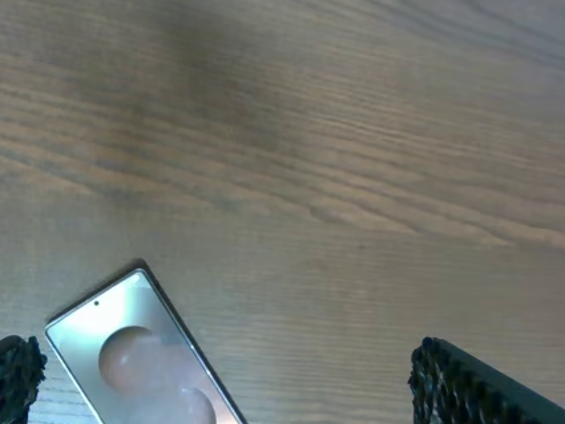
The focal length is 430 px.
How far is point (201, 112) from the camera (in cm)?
34.1
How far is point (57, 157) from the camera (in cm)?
30.9
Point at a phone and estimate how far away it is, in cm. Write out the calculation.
Pixel: (128, 351)
Opposite edges: (97, 416), (200, 351)
Size in pixels = sqrt((200 - 97)^2 + (416 - 351)^2) = 122 px
Physical size ≈ 8.1 cm
Depth = focal length * physical size / size in pixels = 430 * 8.1 / 122 = 28.5 cm
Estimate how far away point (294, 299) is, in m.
0.34
